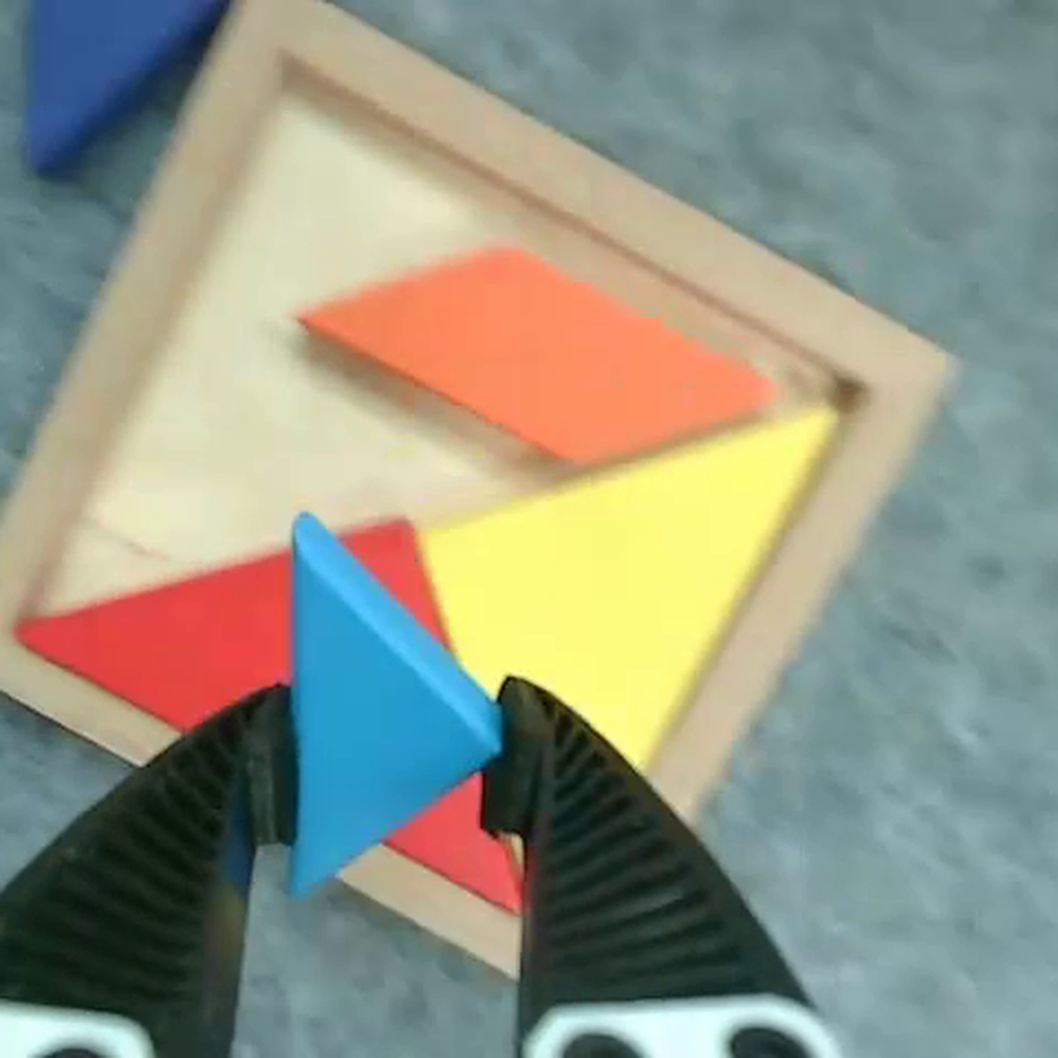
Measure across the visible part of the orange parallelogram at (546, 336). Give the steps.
Actual size ≈ 2.5 cm
Endpoints: (501, 426), (575, 281)
Size in pixels = √((575 − 501)² + (426 − 281)²) = 163 px
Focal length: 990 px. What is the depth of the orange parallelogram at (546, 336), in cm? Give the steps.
Depth = focal length × actual size / size in pixels = 990 × 2.5 / 163 = 15.2 cm
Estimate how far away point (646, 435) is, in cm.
15.5
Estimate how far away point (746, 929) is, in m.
0.09
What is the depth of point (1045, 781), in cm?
16.5
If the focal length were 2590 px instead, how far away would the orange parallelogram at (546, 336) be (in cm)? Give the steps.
Depth = focal length × actual size / size in pixels = 2590 × 2.5 / 163 = 39.7 cm
